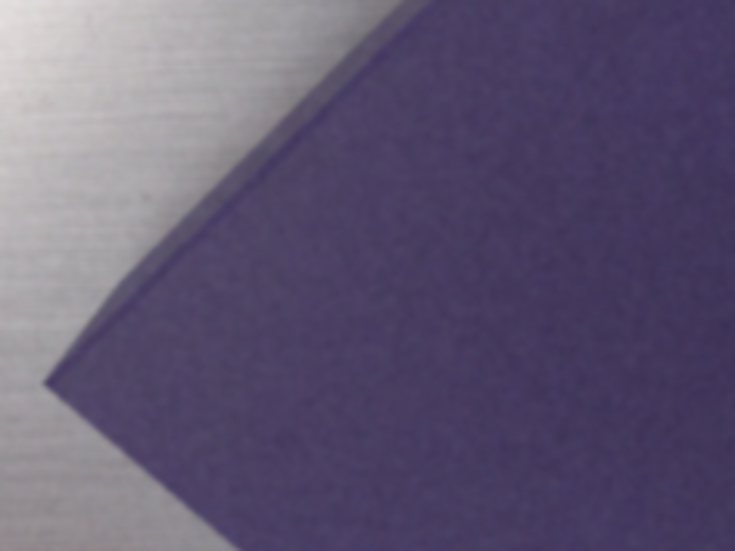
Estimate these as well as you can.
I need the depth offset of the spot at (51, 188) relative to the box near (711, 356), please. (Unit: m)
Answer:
Compared with the box near (711, 356), the spot at (51, 188) is farther from the lens by 0.028 metres.
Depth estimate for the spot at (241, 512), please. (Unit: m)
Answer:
In camera coordinates, the spot at (241, 512) has a depth of 0.125 metres.
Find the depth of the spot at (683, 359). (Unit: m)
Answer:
The spot at (683, 359) is at a depth of 0.114 metres.
